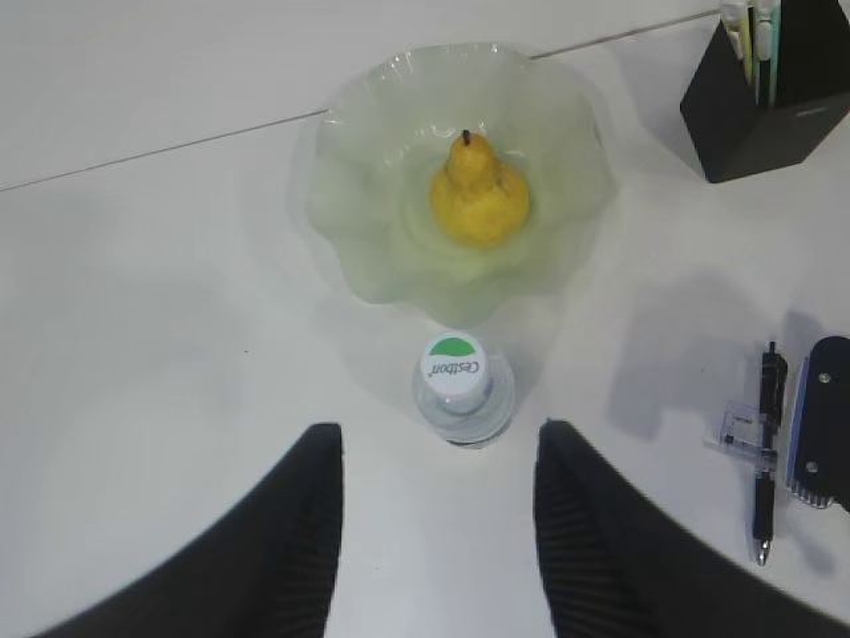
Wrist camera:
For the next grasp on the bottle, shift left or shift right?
Right.

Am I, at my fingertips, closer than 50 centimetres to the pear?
Yes.

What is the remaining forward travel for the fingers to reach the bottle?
16.6 centimetres.

